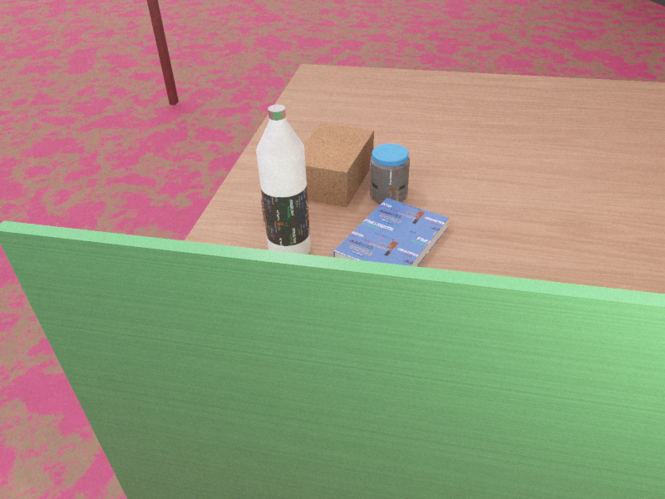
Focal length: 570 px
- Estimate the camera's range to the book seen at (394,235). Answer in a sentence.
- It's roughly 45.6 inches from the lens.
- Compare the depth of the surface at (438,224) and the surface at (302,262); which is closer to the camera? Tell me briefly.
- Looks like the surface at (302,262).
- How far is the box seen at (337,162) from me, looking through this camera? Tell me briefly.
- 49.8 inches, roughly.
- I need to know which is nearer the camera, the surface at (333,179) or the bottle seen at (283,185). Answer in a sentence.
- The bottle seen at (283,185) is in front.
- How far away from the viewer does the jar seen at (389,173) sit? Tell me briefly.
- Maybe 48.6 inches.
